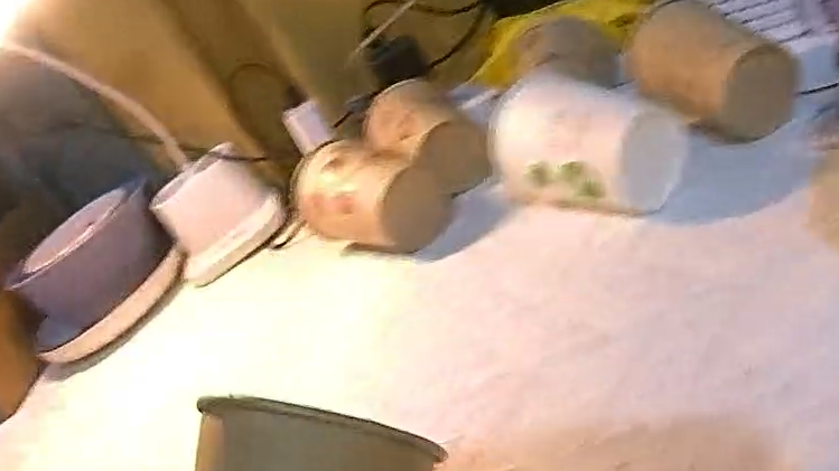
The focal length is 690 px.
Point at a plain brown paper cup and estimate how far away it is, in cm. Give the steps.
Location: (353, 192)
Edges: (355, 243), (388, 153)
Size in pixels = sqrt((388 - 355)^2 + (243 - 153)^2) = 96 px
Physical size ≈ 5.9 cm
Distance from the camera = focal length * physical size / size in pixels = 690 * 5.9 / 96 = 42.4 cm
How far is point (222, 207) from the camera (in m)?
0.575
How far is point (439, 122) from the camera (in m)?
0.441
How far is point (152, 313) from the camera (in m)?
0.561
